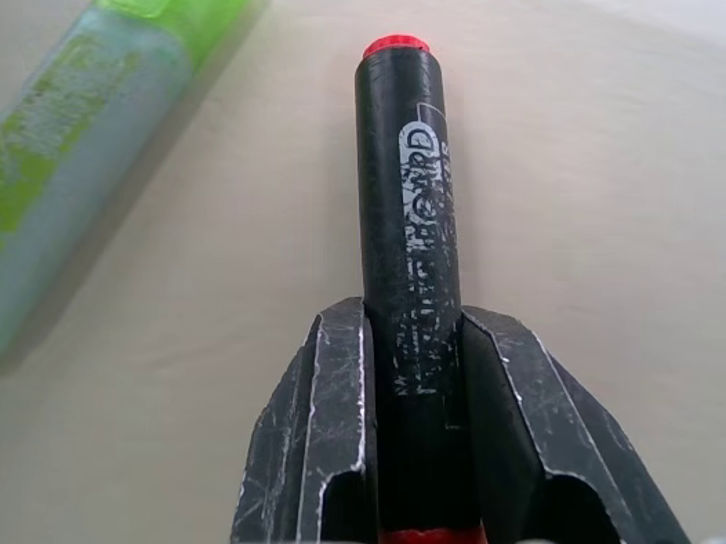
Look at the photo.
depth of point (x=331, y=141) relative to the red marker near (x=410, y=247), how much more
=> 1.3 inches
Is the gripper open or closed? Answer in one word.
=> closed
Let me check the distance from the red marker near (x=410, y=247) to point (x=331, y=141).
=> 1.7 inches
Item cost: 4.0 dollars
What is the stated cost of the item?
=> 4.0 dollars
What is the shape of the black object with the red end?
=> a long cylinder
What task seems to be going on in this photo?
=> picking up a whiteboard marker
